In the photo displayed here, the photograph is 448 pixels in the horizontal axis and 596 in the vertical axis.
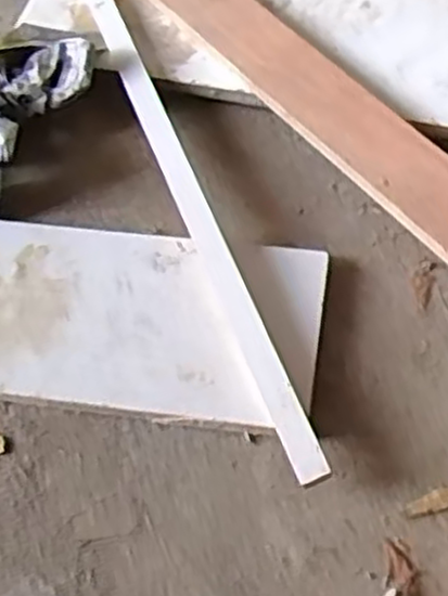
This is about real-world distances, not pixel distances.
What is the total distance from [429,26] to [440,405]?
0.310m

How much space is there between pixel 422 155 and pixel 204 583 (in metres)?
0.318

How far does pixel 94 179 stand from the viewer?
66.1 cm

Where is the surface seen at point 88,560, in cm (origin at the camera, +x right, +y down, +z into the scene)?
(-8.3, 16.3, 52.4)

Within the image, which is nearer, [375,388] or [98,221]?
[375,388]

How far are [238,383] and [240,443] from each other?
0.132 ft

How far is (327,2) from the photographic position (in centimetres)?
67.4

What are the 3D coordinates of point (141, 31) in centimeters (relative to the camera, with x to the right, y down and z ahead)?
(-7.0, -22.7, 68.9)

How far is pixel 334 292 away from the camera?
584mm

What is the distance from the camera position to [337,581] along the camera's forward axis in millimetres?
499

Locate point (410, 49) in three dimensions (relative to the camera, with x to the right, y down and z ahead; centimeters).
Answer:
(14.9, -19.9, 63.2)

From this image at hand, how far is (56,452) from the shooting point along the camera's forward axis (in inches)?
21.99

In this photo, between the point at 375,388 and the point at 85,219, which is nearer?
the point at 375,388

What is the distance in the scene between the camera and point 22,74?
0.656m

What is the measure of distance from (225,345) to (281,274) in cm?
7.0

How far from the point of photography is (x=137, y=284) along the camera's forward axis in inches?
23.14

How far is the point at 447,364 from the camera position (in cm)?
55.6

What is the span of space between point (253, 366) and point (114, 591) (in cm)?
16.2

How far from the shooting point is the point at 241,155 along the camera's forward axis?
0.658 meters

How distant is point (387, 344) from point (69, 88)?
31.8 centimetres
